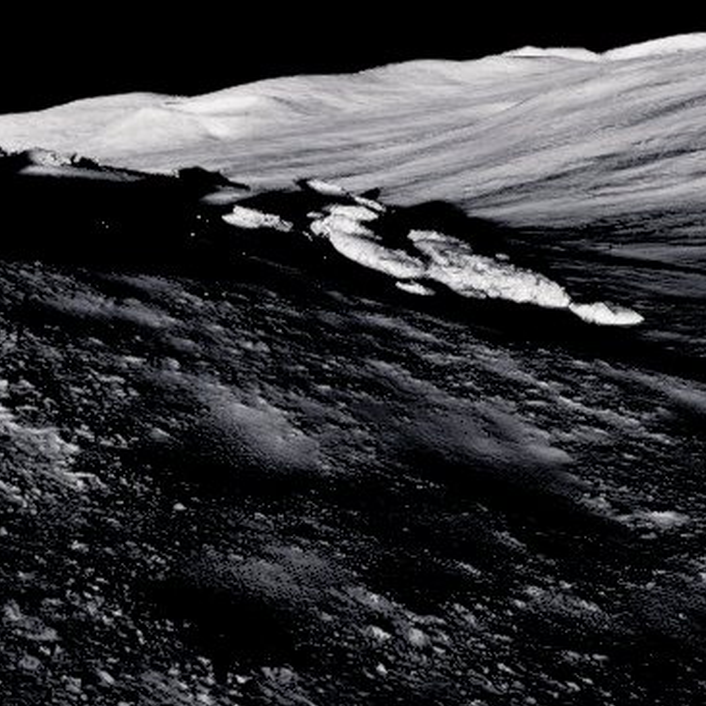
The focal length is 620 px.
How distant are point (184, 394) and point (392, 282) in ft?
17.7

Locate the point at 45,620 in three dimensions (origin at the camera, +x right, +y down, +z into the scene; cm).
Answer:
(-114, 99, 226)

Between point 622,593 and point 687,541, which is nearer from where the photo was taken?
point 622,593

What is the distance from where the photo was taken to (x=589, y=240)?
19.2 meters

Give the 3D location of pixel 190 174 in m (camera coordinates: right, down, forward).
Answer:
(-7.56, -8.24, 28.92)

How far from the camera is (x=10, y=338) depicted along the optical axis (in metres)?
4.36

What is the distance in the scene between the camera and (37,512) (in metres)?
2.88

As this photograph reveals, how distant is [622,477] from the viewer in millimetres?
4252

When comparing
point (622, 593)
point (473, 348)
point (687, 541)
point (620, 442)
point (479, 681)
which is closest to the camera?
point (479, 681)

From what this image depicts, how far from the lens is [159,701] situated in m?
2.00

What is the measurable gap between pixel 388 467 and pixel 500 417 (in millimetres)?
1421

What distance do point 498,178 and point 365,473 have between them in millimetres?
43118

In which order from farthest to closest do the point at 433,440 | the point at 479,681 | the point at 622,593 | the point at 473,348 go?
the point at 473,348 > the point at 433,440 > the point at 622,593 > the point at 479,681

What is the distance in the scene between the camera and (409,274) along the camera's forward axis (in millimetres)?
9277

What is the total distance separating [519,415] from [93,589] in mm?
3514

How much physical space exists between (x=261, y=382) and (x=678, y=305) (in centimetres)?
820

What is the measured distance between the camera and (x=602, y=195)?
98.5 feet

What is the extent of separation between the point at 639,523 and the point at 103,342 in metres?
3.89

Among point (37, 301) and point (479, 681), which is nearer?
point (479, 681)

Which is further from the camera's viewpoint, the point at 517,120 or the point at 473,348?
the point at 517,120

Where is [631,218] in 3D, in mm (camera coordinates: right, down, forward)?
(10308, -4930, 23000)

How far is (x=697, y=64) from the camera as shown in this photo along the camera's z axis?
69.0 metres

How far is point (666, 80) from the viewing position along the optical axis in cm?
6615
